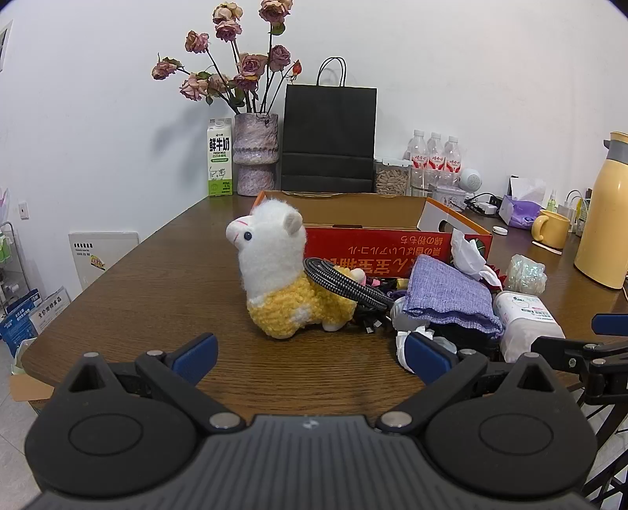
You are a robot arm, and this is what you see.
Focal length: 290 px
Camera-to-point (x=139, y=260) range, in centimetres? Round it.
40

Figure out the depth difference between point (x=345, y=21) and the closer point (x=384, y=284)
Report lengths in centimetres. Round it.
39

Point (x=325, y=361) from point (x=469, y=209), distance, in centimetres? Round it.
80

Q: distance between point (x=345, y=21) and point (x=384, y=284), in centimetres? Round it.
87

